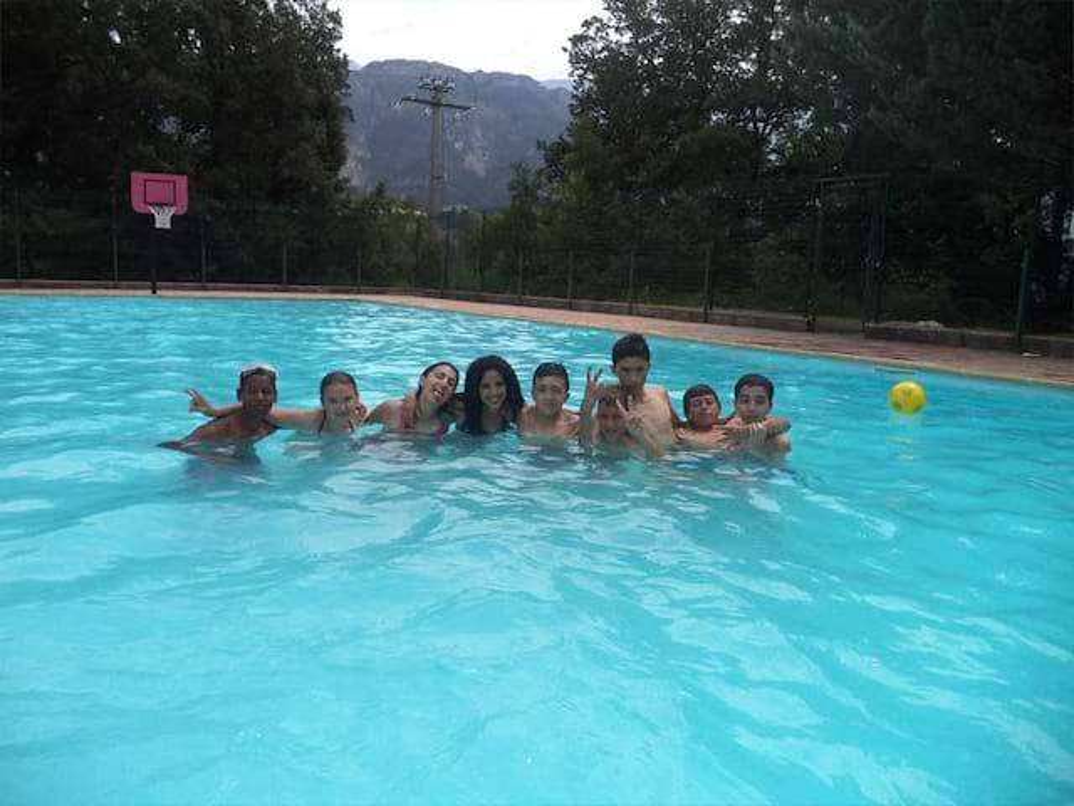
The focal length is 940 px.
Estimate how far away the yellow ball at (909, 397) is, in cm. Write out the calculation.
Opposite edges: (888, 397), (925, 397)
Real size ≈ 32.9 cm
Size in pixels = 925 - 888 = 37 px
Distance = focal length * real size / size in pixels = 940 * 32.9 / 37 = 835.8 cm
